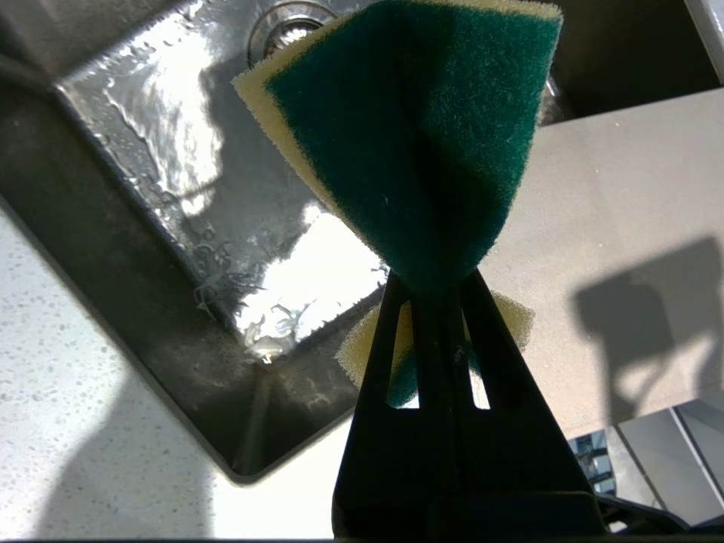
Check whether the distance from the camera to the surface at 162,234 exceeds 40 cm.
Yes

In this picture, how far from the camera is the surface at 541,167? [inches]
It's 14.4 in away.

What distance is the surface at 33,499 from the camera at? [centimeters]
Somewhere near 35.1 cm.

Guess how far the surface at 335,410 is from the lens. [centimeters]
Somewhere near 39.6 cm.

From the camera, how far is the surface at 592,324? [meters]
0.381 m from the camera.

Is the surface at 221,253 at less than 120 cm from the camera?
Yes

